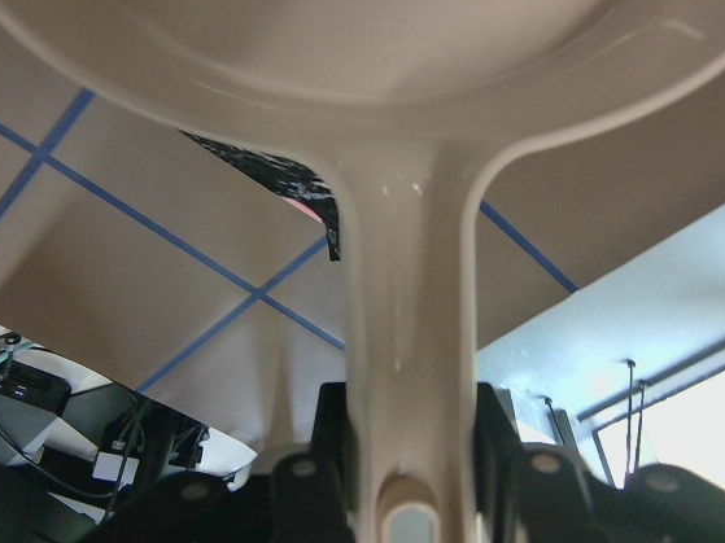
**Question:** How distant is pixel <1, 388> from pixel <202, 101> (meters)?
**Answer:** ~0.783 m

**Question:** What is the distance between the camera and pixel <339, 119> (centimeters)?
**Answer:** ~16.5 cm

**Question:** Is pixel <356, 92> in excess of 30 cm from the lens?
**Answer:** Nope

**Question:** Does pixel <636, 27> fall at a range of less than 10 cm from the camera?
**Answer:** Nope

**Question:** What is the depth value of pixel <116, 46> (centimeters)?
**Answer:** ~15.8 cm

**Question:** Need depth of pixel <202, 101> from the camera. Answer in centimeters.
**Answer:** ~15.7 cm

